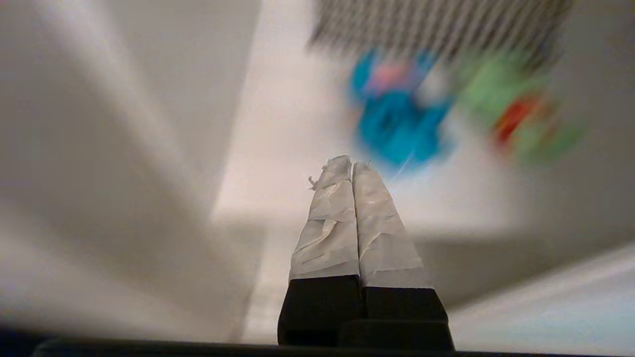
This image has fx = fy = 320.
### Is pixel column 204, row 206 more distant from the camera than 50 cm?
nope

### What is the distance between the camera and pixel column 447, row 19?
48.6 cm

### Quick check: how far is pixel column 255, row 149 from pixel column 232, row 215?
9.7 cm

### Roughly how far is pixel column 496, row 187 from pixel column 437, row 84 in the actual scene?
19.3 cm

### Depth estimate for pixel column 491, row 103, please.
43.6 cm

